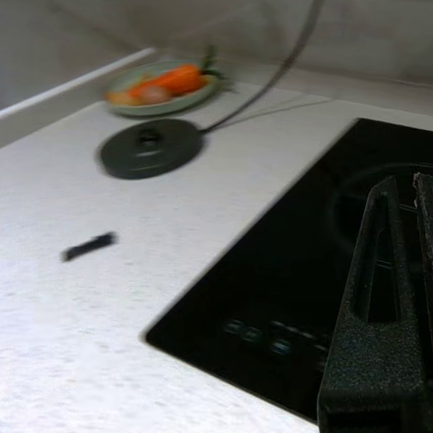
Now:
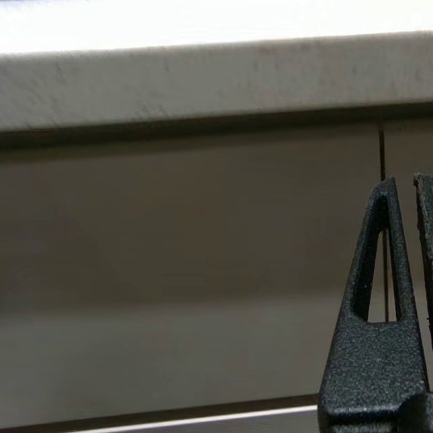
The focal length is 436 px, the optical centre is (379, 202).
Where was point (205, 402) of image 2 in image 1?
out of view
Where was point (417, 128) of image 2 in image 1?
out of view
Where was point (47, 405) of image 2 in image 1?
out of view
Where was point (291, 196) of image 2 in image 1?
out of view
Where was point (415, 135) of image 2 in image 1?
out of view
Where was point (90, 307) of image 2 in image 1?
out of view
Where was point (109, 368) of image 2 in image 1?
out of view
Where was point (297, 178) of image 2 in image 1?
out of view
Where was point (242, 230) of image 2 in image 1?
out of view
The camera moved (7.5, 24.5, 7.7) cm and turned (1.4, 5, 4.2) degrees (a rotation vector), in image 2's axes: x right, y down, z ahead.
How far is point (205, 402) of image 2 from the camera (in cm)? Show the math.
Same point in image 1: out of view, so can't triangulate
Depth by eye ≈ 44.5 cm
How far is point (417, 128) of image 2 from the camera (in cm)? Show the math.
Same point in image 1: out of view, so can't triangulate
Depth by eye ≈ 27.6 cm
